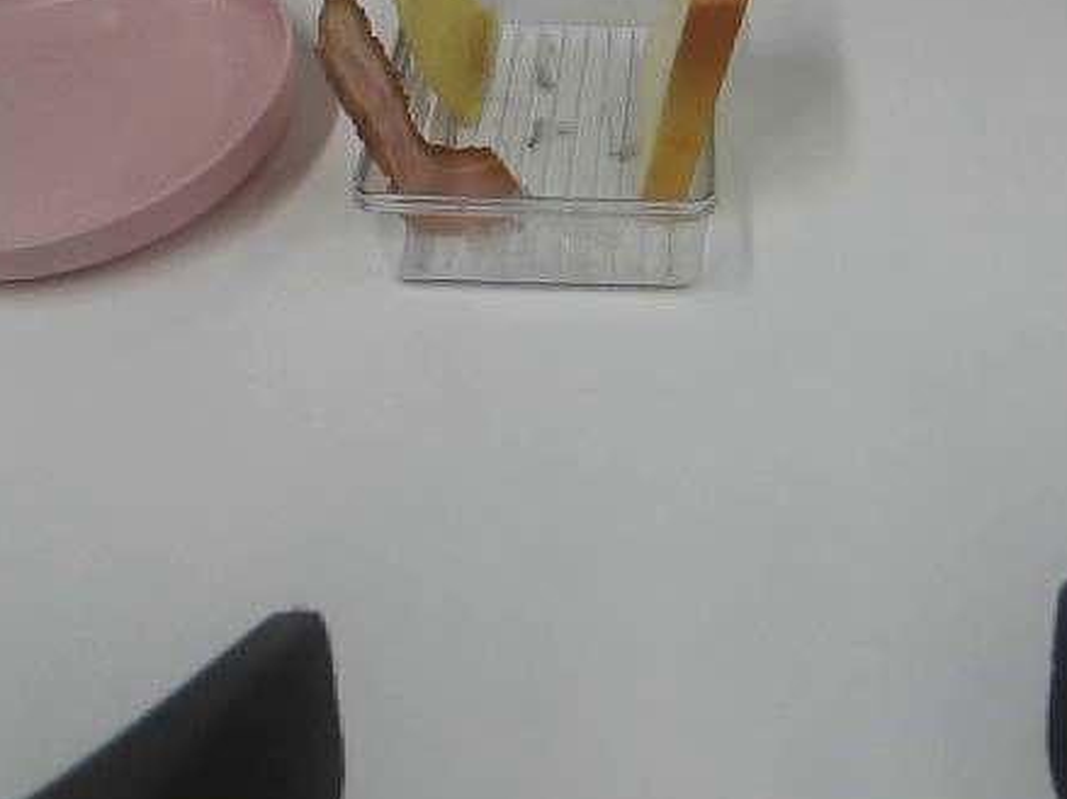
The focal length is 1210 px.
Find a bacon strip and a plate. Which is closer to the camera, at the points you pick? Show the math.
Bacon strip: at (424, 166), depth ≈ 45.6 cm
Plate: at (96, 91), depth ≈ 54.1 cm
Compare the depths: 45.6 < 54.1
Answer: bacon strip
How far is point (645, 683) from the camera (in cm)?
36.9
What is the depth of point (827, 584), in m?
0.39
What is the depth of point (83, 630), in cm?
38.0
